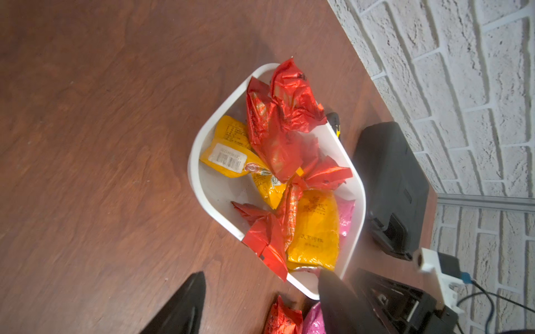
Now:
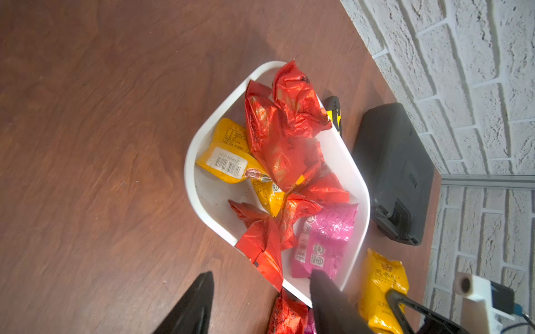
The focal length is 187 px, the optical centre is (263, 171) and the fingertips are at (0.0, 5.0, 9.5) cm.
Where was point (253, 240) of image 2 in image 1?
[258, 235]
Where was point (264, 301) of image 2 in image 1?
[260, 307]
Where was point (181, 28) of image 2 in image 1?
[198, 45]
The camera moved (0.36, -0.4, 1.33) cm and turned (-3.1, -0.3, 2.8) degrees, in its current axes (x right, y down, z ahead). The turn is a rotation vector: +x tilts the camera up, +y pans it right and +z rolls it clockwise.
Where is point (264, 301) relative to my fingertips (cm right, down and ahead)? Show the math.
Same point in image 1: (260, 307)
Lens distortion: small
Corrected for the turn = (260, 307) rotated by (3.1, 0.3, -2.8) degrees = (267, 292)
Disparity in y = 292 − 301 = -9 px, too small to triangulate
Depth ≈ 25.2 cm
Right of the camera ≈ 0.1 cm
Down from the camera ≈ 16.5 cm
Offset = (right, down, depth) − fingertips = (0.1, 16.5, 25.2) − (0.0, 5.0, 9.5) = (0.1, 11.5, 15.7) cm
Would the fingertips close on that exact spot? no
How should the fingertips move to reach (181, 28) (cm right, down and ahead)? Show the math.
Same point in image 1: (198, 45)
Lens distortion: small
Corrected for the turn = (198, 45) rotated by (3.1, 0.3, -2.8) degrees = (190, 33)
Disparity in x = 190 − 181 = 9 px, too small to triangulate
Depth ≈ 18.8 cm
Right of the camera ≈ -8.2 cm
Down from the camera ≈ -13.4 cm
Offset = (right, down, depth) − fingertips = (-8.2, -13.4, 18.8) − (0.0, 5.0, 9.5) = (-8.2, -18.4, 9.3) cm
Would the fingertips close on that exact spot? no
